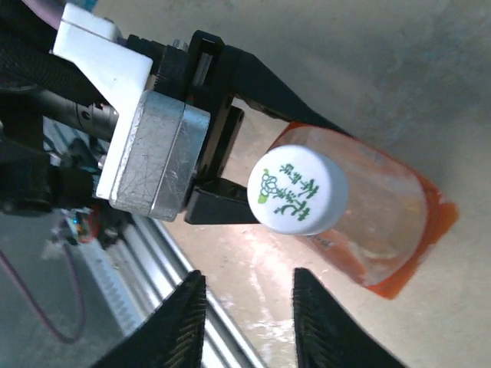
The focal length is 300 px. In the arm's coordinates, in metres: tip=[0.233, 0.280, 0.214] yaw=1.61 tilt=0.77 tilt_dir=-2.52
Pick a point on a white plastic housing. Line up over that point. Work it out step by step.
White plastic housing: pixel (96, 50)
Spot straight below the gripper: (357, 243)
Gap right in the picture ≈ -0.036 m
Gap up in the picture ≈ 0.074 m
Picture right, in the arm's axes = (cos(yaw), sin(yaw)) = (cos(1.61), sin(1.61)) = (-0.039, 0.999)
Picture up, in the arm's axes = (-sin(yaw), cos(yaw)) = (-0.999, -0.039)
Move = gap right × picture right + gap up × picture up = -0.036 × (-0.039, 0.999) + 0.074 × (-0.999, -0.039) = (-0.073, -0.039) m
Goal = tip + move = (0.233, 0.280) + (-0.073, -0.039) = (0.160, 0.241) m
Length of the move = √((-0.073)² + (-0.039)²) = 0.083 m
Already lined up (within 0.02 m)? 0.083 ≥ 0.02, so no
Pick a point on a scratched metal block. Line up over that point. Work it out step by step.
Scratched metal block: pixel (153, 165)
Spot straight below the gripper: (357, 243)
Gap right in the picture ≈ -0.025 m
Gap up in the picture ≈ 0.038 m
Picture right, in the arm's axes = (cos(yaw), sin(yaw)) = (cos(1.61), sin(1.61)) = (-0.039, 0.999)
Picture up, in the arm's axes = (-sin(yaw), cos(yaw)) = (-0.999, -0.039)
Move = gap right × picture right + gap up × picture up = -0.025 × (-0.039, 0.999) + 0.038 × (-0.999, -0.039) = (-0.037, -0.026) m
Goal = tip + move = (0.233, 0.280) + (-0.037, -0.026) = (0.196, 0.254) m
Length of the move = √((-0.037)² + (-0.026)²) = 0.045 m
Already lined up (within 0.02 m)? 0.045 ≥ 0.02, so no
